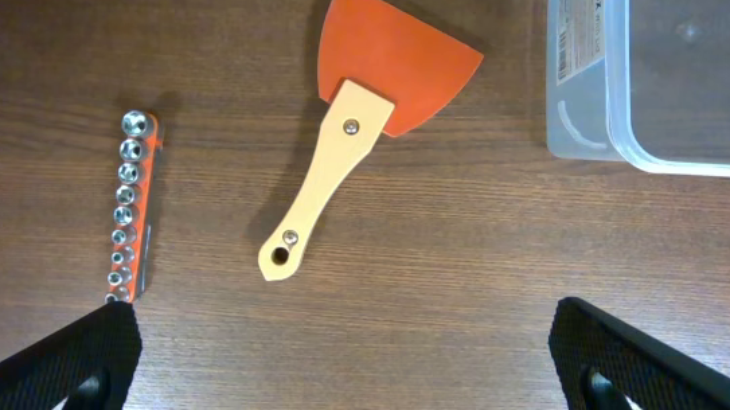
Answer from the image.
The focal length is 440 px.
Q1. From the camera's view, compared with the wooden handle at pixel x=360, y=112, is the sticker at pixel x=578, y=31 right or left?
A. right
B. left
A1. A.

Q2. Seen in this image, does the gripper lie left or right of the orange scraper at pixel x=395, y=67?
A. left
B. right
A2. A.

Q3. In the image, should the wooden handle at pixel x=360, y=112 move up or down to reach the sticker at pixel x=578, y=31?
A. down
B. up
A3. B.

